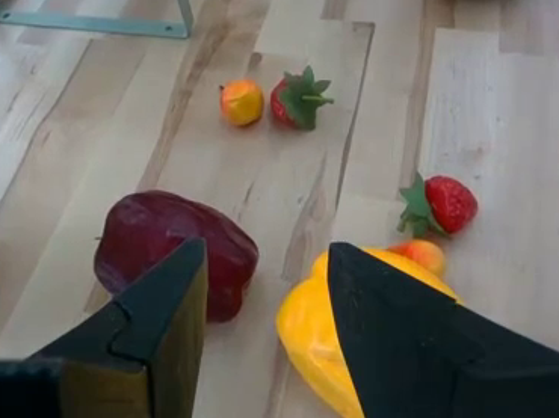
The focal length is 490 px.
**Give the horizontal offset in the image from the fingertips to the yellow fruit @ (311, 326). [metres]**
0.03 metres to the right

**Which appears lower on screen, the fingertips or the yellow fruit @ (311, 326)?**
the yellow fruit @ (311, 326)

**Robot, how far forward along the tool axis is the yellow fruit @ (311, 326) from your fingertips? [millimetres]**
~74 millimetres

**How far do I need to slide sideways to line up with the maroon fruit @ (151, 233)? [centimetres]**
5 centimetres to the left

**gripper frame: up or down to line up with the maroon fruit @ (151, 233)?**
down

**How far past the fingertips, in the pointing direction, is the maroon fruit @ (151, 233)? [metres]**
~0.12 metres

